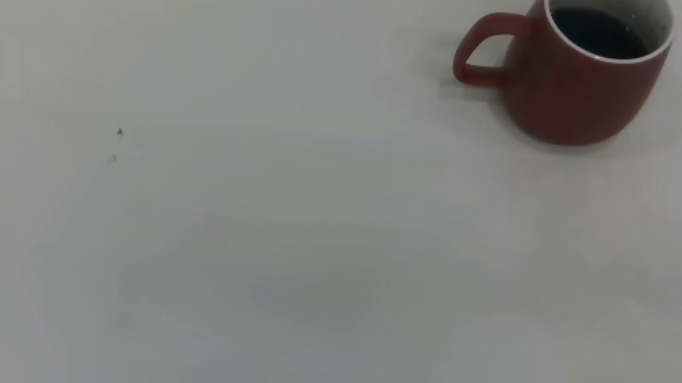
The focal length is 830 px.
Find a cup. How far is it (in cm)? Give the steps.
Position in the image: (583, 54)
Endpoints: (530, 11), (645, 101)
Size in the image = sqrt((645 - 530)^2 + (101 - 11)^2) = 146 px
Physical size ≈ 9.0 cm
Distance = focal length * physical size / size in the image = 830 * 9.0 / 146 = 51.2 cm
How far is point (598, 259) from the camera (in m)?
0.52
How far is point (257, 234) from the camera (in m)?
0.52
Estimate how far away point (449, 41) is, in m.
0.59
